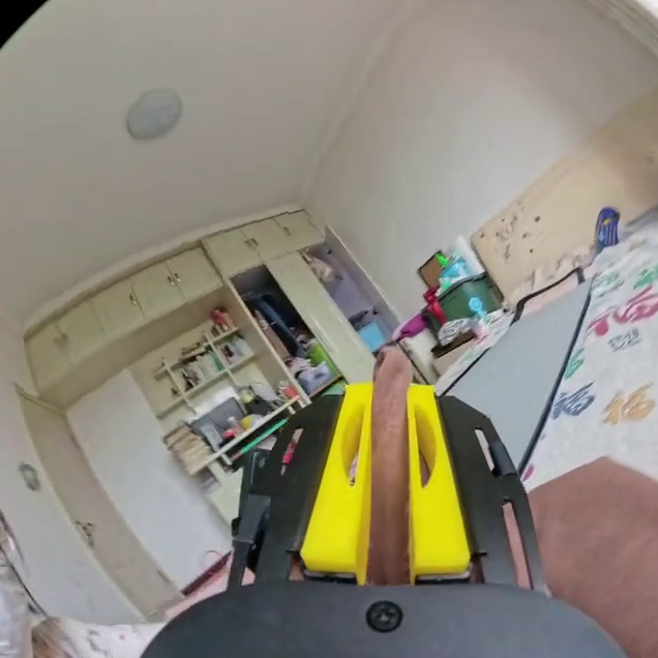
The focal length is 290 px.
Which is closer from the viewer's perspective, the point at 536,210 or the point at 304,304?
the point at 536,210

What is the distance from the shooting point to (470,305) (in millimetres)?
2576

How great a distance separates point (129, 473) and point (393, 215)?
4936 mm

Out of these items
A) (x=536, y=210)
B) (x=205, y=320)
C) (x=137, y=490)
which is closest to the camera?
(x=536, y=210)

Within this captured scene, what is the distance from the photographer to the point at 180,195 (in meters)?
3.503

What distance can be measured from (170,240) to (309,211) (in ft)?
7.665

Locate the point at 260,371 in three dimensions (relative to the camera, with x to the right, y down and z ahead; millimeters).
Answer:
(-1038, 608, 4363)

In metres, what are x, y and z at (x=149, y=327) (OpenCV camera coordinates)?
(-2.447, -0.124, 3.722)

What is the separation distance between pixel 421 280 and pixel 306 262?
189.3cm

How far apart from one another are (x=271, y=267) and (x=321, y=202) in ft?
4.662

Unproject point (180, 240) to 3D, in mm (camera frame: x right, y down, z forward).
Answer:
(-2197, -1355, 4117)

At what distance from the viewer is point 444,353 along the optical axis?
110.88 inches

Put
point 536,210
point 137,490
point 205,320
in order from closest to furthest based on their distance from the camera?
point 536,210, point 137,490, point 205,320

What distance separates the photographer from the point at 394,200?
367.6cm

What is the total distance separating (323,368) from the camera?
3.961 meters

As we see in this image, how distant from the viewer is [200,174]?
3.421 m

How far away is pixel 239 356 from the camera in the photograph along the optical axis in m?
4.321

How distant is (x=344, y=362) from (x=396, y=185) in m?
2.433

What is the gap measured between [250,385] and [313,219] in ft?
9.732

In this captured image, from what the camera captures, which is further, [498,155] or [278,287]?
[278,287]

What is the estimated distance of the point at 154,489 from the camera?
3.294 metres

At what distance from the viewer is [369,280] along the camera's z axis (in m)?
4.448
